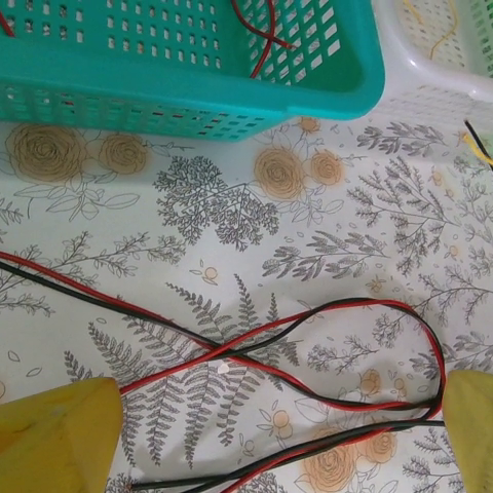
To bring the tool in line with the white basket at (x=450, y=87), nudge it right.
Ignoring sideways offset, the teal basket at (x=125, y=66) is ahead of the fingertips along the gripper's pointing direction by 3 inches.
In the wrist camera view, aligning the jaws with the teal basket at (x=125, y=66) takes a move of 2 inches left and 3 inches up.
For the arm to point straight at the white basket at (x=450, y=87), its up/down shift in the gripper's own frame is 2 inches up.
